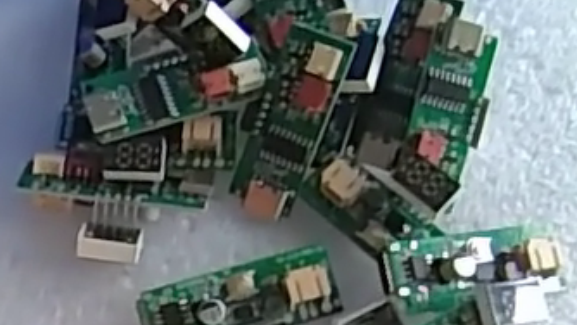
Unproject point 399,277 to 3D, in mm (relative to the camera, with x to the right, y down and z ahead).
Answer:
(21, 22, 188)

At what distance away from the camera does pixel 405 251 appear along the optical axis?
0.189 meters

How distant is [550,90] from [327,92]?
61 millimetres

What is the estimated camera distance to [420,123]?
0.674 ft

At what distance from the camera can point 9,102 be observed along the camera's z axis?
0.715 ft

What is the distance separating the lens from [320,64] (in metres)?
0.198

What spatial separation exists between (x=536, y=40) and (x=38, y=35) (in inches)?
4.68

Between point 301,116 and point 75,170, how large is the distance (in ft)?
0.157

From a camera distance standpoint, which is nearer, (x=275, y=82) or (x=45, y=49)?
(x=275, y=82)

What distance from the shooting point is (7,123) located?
0.215 metres

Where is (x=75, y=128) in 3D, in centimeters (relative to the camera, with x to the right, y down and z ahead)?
(-4.6, -0.7, 20.9)

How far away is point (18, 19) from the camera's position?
0.753 ft

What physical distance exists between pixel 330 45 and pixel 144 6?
0.129ft

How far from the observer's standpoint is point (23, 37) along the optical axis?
0.743ft

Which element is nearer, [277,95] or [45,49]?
[277,95]

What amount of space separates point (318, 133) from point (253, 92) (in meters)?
0.016

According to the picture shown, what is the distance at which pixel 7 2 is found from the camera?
0.759 ft

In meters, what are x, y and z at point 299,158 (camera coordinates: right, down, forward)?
(0.002, -0.001, 0.202)

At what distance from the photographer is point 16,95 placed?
0.719 feet

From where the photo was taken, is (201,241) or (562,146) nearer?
(201,241)

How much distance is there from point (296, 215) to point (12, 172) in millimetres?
61
